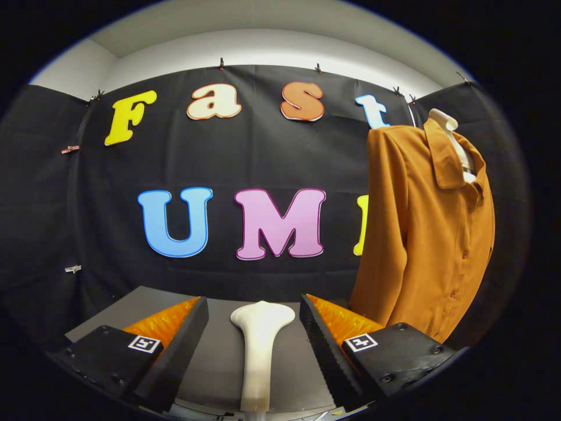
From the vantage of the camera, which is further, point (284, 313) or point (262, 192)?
point (262, 192)

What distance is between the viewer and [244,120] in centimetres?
72.8

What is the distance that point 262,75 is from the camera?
72.3 centimetres

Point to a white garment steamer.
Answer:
[260,351]

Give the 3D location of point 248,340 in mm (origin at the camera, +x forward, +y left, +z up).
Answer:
(229, 42, -230)

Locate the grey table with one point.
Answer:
[222, 362]

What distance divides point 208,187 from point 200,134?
0.273 m

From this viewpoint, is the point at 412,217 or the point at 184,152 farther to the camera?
the point at 184,152

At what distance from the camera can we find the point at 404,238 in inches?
8.83

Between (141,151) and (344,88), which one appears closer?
(141,151)

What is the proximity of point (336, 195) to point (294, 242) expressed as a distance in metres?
0.287

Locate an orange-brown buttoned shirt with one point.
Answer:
(433,234)

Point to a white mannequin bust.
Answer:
(447, 126)

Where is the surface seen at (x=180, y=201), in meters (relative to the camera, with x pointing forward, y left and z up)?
(0.704, 0.406, 0.046)

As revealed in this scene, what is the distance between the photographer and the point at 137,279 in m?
0.665

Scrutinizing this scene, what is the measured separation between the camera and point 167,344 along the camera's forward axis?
0.061 meters

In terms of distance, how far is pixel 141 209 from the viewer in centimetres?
67.1

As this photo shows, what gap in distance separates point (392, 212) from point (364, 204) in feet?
1.981

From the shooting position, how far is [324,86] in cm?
77.3

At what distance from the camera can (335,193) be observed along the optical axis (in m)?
0.785

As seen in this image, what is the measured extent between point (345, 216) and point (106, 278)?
1.243 metres
